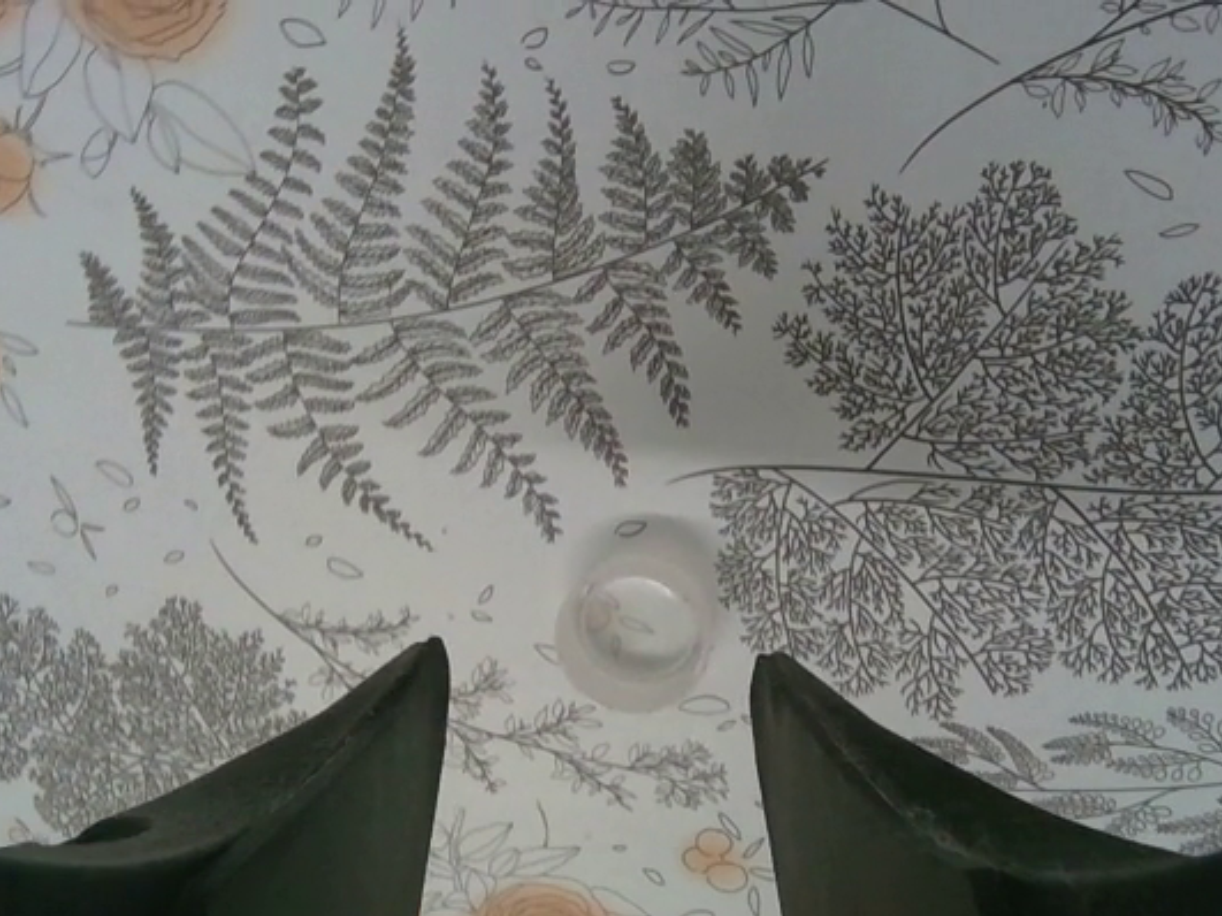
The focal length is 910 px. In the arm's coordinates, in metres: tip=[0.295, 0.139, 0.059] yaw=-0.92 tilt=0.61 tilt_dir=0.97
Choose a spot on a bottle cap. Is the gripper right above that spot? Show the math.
Bottle cap: pixel (640, 608)
Going straight down, the gripper lands at: (648, 578)
Error right in the picture: about -0.002 m
Error up in the picture: about -0.007 m
Picture right, in the arm's axes = (cos(yaw), sin(yaw)) = (cos(-0.92), sin(-0.92)) = (0.606, -0.796)
Picture up, in the arm's axes = (-sin(yaw), cos(yaw)) = (0.796, 0.606)
Move = error right * picture right + error up * picture up = -0.002 * (0.606, -0.796) + (-0.007) * (0.796, 0.606) = (-0.007, -0.003) m
New position = tip + move = (0.295, 0.139) + (-0.007, -0.003) = (0.288, 0.136) m
Length of the move = sqrt((-0.007)^2 + (-0.003)^2) = 0.008 m
Lined up (within 0.02 m)? 0.008 < 0.02, so yes
